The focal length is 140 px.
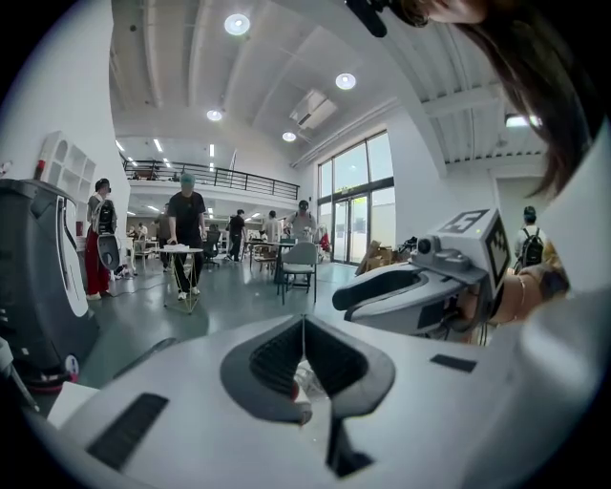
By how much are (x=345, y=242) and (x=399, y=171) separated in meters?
2.686

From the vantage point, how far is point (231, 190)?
15.617ft

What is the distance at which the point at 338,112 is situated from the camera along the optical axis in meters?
3.601

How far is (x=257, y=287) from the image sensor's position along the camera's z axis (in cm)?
223.5

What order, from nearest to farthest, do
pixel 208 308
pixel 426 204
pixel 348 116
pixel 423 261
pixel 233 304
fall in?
pixel 423 261 < pixel 208 308 < pixel 233 304 < pixel 426 204 < pixel 348 116

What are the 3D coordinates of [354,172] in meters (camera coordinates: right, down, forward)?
(1.707, -2.400, 4.378)

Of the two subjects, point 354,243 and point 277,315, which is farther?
point 354,243

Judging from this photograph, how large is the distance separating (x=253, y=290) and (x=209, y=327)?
106.0 centimetres

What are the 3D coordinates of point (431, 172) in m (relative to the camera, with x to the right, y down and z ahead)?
(2.811, -1.584, 2.366)

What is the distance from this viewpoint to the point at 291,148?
19.682 feet

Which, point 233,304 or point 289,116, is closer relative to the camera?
point 233,304

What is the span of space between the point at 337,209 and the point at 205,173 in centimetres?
522.3

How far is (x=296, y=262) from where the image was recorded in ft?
5.455

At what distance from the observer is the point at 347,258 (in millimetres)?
4645

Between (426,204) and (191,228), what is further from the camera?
(426,204)

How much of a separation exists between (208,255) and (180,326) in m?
2.666

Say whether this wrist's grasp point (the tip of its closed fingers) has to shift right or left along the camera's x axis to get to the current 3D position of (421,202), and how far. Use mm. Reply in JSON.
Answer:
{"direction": "right", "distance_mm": 2611}

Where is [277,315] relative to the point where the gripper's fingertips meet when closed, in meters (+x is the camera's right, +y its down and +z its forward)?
(-0.285, 0.706, 1.311)

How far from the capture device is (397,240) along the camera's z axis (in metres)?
3.084

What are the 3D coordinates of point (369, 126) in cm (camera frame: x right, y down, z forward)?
(195.7, -347.1, 332.9)

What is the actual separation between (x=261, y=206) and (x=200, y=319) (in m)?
5.144

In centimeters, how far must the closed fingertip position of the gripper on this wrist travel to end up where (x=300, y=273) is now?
167.6

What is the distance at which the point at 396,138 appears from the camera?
112.97 inches

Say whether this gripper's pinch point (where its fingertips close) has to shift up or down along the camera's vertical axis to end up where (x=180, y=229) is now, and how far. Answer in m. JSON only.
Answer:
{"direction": "up", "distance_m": 0.240}

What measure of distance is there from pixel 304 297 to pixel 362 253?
9.671ft

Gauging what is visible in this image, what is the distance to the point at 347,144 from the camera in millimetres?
4203

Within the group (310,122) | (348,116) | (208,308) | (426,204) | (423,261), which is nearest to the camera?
(423,261)
